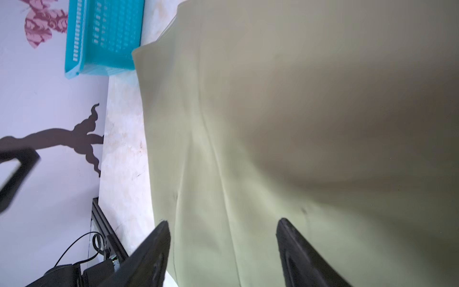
Between the cloth @ (x=300, y=103) and the image centre, which has the smaller pixel x-coordinate, the object or the centre?
[a] the object
[b] the centre
=> [b] the centre
Which vertical line of a 3x3 composition grid lies farther from the turquoise plastic basket @ (x=104, y=29): left or right?
[a] left
[b] right
=> [b] right
